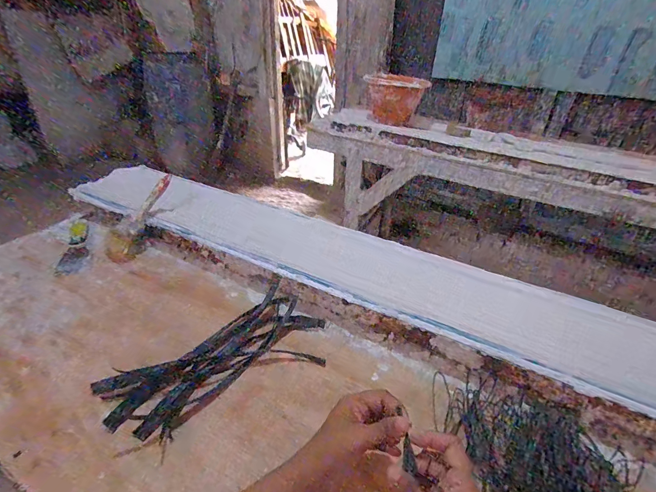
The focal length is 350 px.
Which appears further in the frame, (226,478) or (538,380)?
(538,380)

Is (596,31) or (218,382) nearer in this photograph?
(218,382)

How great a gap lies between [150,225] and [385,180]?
1017 mm

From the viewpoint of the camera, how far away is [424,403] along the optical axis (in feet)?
1.537

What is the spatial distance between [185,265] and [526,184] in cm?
117.3

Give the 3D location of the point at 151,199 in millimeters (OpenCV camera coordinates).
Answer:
(-358, -95, 713)

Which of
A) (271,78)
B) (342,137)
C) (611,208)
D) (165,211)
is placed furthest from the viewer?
(271,78)

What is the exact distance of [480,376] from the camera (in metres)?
0.500

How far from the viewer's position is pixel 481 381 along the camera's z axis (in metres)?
0.495

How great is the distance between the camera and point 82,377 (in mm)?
467

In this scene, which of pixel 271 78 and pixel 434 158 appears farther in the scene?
pixel 271 78

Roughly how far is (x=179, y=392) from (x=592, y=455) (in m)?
0.504

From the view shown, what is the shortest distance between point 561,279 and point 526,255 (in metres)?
0.139

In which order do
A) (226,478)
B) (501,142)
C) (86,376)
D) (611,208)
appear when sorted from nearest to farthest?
(226,478) < (86,376) < (611,208) < (501,142)

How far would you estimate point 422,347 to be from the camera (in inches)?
21.16

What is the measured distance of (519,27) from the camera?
6.023ft

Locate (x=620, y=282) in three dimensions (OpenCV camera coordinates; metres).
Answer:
(0.955, 0.118, 1.148)

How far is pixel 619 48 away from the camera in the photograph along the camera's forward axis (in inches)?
66.55

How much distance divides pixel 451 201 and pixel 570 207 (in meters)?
0.402

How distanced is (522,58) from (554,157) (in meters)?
0.963

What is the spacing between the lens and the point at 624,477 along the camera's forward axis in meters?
0.395

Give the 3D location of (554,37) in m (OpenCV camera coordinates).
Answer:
(1.161, -1.066, 1.802)

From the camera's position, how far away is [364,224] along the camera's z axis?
1640mm
